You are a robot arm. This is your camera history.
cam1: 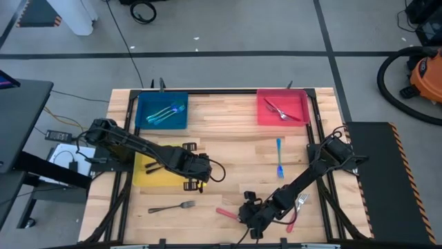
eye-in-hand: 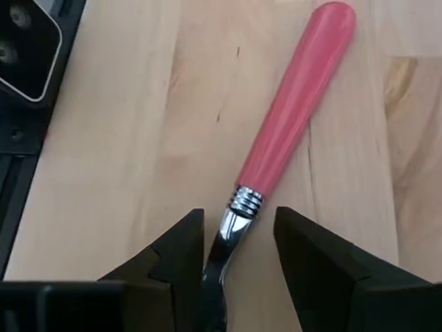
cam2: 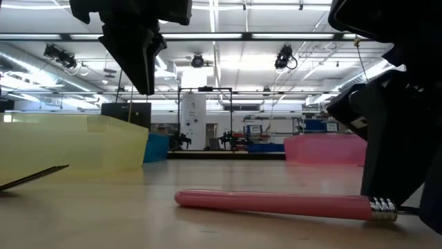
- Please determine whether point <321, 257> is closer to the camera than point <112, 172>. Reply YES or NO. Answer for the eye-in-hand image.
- YES
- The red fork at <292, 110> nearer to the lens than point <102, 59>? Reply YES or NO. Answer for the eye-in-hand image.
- YES
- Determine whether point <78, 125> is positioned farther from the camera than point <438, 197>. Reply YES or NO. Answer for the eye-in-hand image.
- YES
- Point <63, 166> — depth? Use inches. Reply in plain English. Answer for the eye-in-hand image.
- 4.6 in, roughly.
